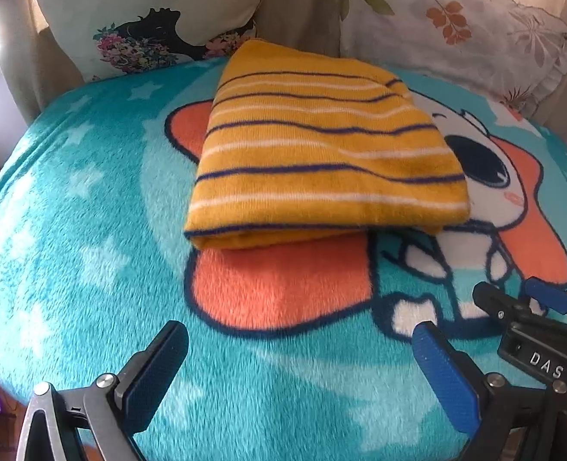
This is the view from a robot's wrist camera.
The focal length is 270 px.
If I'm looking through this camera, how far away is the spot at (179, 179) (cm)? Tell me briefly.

From where the picture was taken, the spot at (179, 179) is about 23 centimetres away.

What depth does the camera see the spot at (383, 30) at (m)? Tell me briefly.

In this image, the depth of the spot at (383, 30) is roughly 0.30 metres.

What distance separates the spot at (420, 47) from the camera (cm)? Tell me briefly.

The spot at (420, 47) lies at roughly 30 centimetres from the camera.

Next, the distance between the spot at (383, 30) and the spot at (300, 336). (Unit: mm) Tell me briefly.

The 3D distance between the spot at (383, 30) and the spot at (300, 336) comes to 421 millimetres.

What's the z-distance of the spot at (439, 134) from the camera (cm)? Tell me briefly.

The z-distance from the camera to the spot at (439, 134) is 17 centimetres.

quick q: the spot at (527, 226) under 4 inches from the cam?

no

